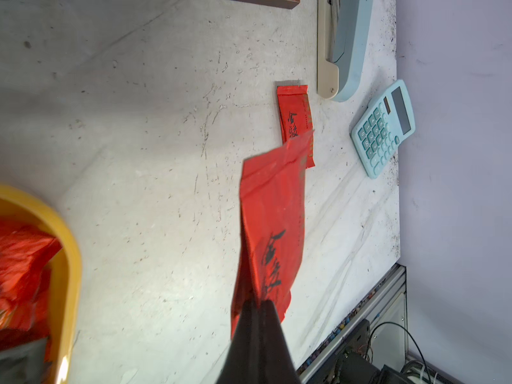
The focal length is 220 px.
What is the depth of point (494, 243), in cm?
44.1
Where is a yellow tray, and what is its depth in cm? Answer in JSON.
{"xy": [31, 212], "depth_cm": 11.2}
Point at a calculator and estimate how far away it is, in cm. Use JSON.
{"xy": [385, 126], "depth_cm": 42.0}
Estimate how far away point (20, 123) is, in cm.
15.0
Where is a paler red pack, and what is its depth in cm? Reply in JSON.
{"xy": [263, 259], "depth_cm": 8.7}
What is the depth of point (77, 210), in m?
0.172
